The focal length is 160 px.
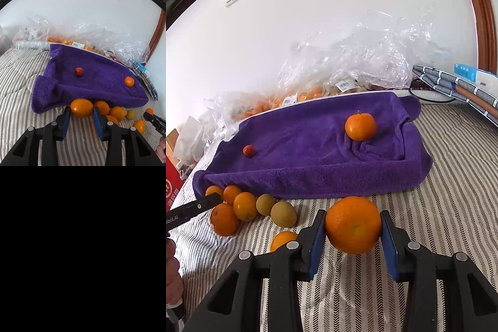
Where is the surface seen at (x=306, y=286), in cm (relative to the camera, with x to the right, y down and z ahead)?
(-2.4, 9.7, 10.5)

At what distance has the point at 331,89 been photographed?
1.210 ft

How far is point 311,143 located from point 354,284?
0.200m

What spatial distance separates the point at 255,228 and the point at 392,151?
18.6 cm

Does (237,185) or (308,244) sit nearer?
(308,244)

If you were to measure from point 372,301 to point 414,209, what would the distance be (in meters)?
0.091

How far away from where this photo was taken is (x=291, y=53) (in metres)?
0.401

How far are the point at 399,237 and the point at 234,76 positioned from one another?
664 millimetres

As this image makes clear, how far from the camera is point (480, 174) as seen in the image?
134 millimetres

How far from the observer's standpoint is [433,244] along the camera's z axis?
10.4cm

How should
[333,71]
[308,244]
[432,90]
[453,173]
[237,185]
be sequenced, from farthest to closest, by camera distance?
[333,71]
[432,90]
[237,185]
[453,173]
[308,244]

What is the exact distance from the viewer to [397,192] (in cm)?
15.5

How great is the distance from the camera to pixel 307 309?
0.294 feet

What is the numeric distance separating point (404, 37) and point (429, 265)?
0.346m

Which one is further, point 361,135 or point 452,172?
point 361,135

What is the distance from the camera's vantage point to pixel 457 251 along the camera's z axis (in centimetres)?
9.0

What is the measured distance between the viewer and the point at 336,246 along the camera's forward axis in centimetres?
10.1

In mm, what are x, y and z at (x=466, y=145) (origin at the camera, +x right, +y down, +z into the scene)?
(190, -33, 174)

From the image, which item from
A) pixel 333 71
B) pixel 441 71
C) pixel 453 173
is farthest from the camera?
pixel 333 71

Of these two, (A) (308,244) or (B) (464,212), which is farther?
(B) (464,212)

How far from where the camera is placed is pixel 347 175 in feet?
0.483

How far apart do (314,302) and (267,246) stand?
0.246ft

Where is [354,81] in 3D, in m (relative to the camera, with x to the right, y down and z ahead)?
(0.051, -0.213, 0.369)
